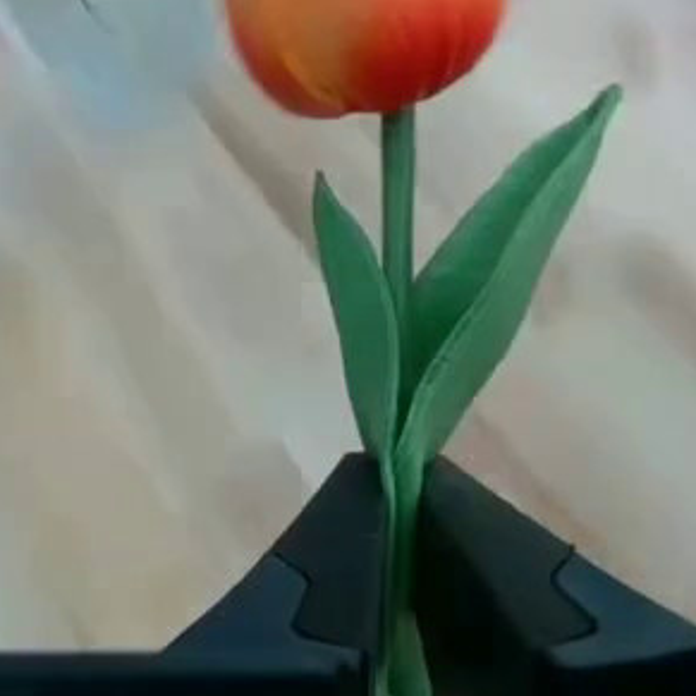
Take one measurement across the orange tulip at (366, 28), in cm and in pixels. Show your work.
Actual span ~ 3.0 cm
Edges: (233, 28), (496, 28)
Apparent span = 496 - 233 = 263 px
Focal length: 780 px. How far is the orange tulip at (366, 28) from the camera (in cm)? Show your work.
Distance from the camera = focal length * actual span / apparent span = 780 * 3.0 / 263 = 8.9 cm
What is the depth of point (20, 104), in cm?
31.0
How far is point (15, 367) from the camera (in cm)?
27.7
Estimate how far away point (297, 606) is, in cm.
6.4
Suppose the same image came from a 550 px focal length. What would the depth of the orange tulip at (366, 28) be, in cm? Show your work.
Distance from the camera = focal length * actual span / apparent span = 550 * 3.0 / 263 = 6.3 cm
